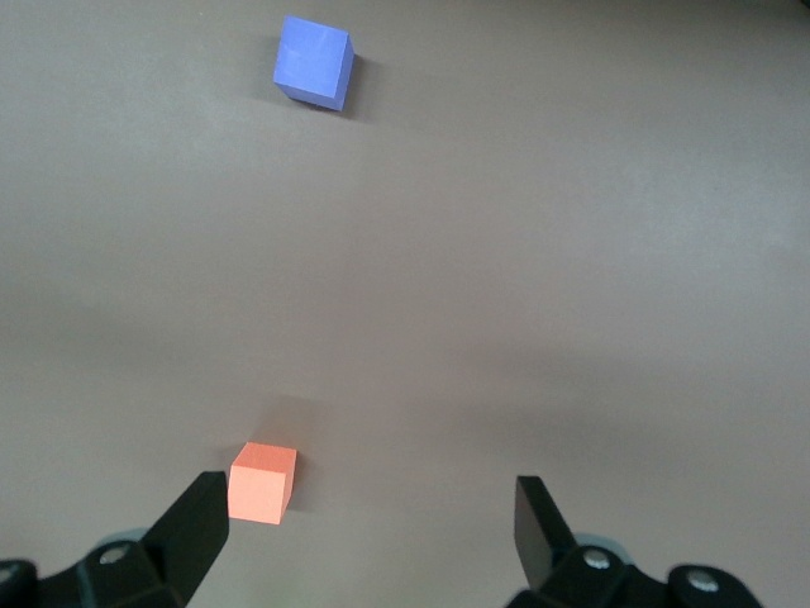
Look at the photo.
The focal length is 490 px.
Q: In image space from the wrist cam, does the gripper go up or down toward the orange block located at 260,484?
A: down
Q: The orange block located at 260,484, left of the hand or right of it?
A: left
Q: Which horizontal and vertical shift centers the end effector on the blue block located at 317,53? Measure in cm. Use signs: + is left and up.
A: 7.1, 25.8
